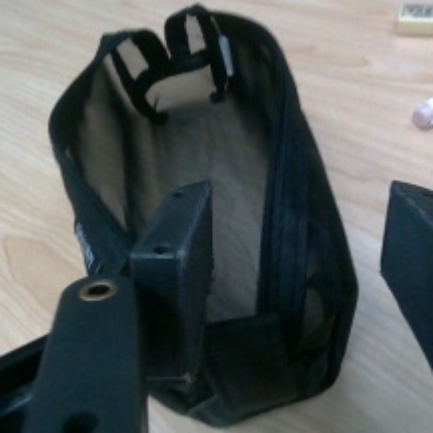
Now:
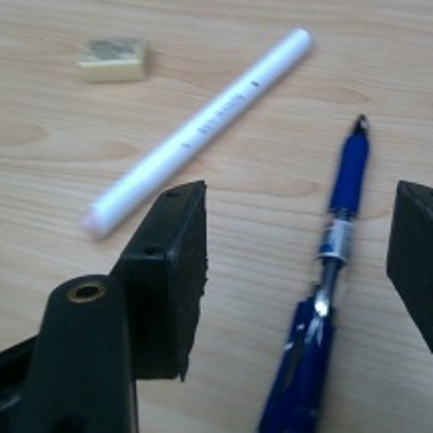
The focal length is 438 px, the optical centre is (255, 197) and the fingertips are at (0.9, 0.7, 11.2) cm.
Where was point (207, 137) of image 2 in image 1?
out of view
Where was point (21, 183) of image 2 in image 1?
[357, 89]
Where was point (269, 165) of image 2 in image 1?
out of view
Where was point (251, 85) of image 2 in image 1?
out of view
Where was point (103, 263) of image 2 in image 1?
[428, 142]
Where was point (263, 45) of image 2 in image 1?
out of view
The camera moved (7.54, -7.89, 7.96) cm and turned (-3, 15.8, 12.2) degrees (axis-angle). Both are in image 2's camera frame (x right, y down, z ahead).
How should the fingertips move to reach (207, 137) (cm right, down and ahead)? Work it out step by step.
In image 1: out of view, so can't triangulate
Estimated depth ≈ 19.1 cm
Right of the camera = (x − centre x) × depth / focal length = (207 − 255) × 19.1 / 438 = -2.1 cm
Down from the camera = (y − centre y) × depth / focal length = (137 − 197) × 19.1 / 438 = -2.6 cm
Offset = (right, down, depth) − fingertips = (-2.1, -2.6, 19.1) − (0.9, 0.7, 11.2) = (-3.0, -3.3, 7.9) cm
Between the fingers? no
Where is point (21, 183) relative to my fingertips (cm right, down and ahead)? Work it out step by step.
In image 1: (357, 89)
Lens distortion: small
With the camera's turn undone = (357, 89) rotated by (3, -15.8, -12.2) degrees = (209, 60)
Shift in x = 209 − 21 = 188 px
Pixels from centre = 209 − 255 = -46 px
Depth = (focal length × move right − pixels from centre × move ahead) / shift = (438 × 7.54 − (-46) × 7.96) / 188 = (3302.52 − (-366.16)) / 188 = 3668.68 / 188 = 19.5 cm
Right of the camera ≈ -10.6 cm
Down from the camera ≈ -0.7 cm
Offset = (right, down, depth) − fingertips = (-10.6, -0.7, 19.5) − (0.9, 0.7, 11.2) = (-11.5, -1.4, 8.3) cm
Between the fingers? no
